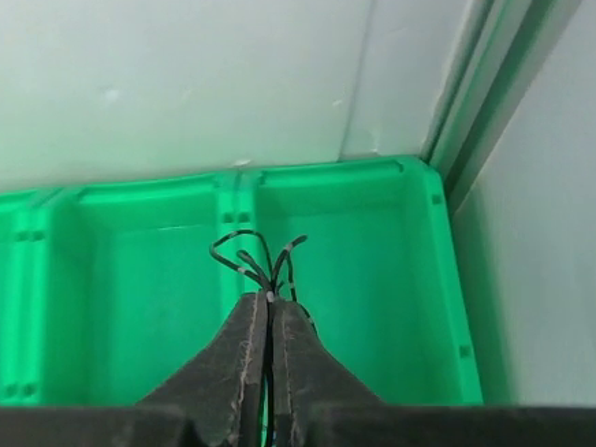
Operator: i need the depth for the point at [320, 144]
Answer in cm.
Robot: 38.4 cm.
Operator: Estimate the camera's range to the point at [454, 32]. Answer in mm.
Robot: 293 mm.
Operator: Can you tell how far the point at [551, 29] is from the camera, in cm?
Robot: 25.5 cm.
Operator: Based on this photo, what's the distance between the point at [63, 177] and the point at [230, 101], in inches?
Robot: 5.9 in.
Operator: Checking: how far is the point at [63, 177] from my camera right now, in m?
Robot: 0.412 m.
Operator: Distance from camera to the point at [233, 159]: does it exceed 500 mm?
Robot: No.
